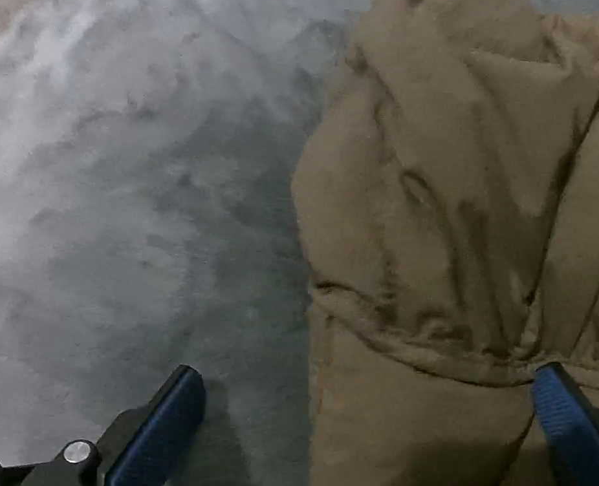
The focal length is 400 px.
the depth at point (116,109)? I'd say 18.7 cm.
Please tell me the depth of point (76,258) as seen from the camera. The depth is 13.4 cm.
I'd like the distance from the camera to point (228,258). Close to 13.5 cm.
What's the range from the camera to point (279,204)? Its depth is about 14.9 cm.
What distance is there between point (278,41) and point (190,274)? They're about 16.7 cm apart.
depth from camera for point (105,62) Somewhere near 22.0 cm.
